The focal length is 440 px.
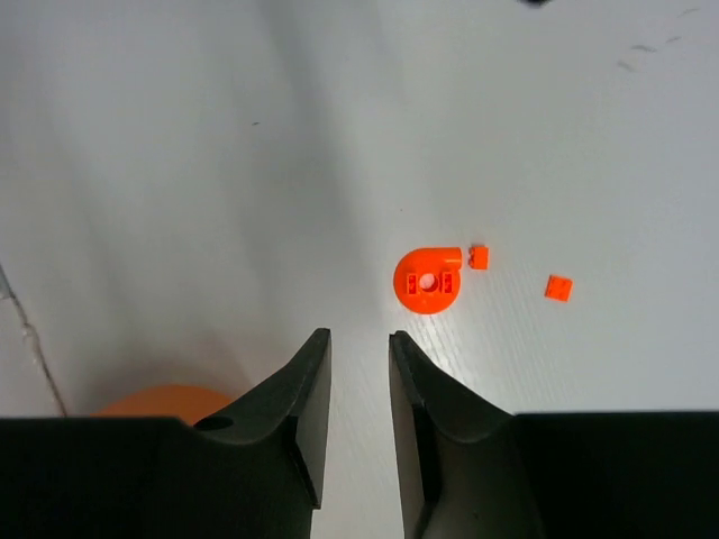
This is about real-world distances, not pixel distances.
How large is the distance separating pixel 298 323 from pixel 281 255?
5.0 cm

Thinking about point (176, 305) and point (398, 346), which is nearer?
point (398, 346)

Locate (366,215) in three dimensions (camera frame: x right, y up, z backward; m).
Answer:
(-0.001, 0.042, -0.311)

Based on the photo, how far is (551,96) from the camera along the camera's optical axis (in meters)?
0.306

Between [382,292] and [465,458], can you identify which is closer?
[465,458]

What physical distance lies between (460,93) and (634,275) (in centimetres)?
18.0

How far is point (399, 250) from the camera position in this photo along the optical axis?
0.313 metres

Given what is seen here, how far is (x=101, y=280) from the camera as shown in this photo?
312 mm

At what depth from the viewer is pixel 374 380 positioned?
0.320 m

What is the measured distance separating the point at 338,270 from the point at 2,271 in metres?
0.239

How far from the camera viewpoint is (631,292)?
317mm

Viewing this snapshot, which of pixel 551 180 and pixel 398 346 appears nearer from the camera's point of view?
pixel 398 346

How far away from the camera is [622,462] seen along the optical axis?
3.1 centimetres

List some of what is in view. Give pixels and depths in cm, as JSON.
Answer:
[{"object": "tiny brick", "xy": [479, 257], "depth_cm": 31.0}, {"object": "square plate", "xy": [558, 289], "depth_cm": 31.6}]

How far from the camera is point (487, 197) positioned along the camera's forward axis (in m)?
0.311

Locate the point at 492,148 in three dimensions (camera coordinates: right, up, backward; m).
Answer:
(0.087, 0.088, -0.309)

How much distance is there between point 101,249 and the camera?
1.020ft

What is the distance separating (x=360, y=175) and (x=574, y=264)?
16.6cm
